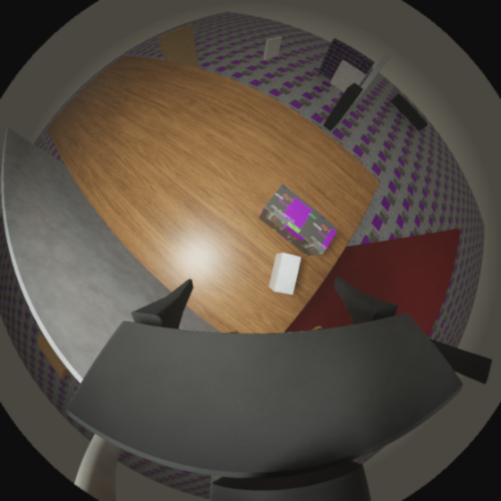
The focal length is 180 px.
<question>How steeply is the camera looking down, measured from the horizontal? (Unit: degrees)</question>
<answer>85</answer>
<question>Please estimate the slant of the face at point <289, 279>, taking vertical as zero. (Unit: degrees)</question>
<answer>90</answer>
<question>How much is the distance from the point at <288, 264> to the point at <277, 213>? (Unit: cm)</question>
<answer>12</answer>
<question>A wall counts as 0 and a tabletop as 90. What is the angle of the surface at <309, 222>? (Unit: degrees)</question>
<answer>90</answer>
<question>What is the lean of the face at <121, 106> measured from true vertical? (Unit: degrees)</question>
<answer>90</answer>
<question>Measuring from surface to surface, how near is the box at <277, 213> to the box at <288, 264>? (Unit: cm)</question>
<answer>3</answer>
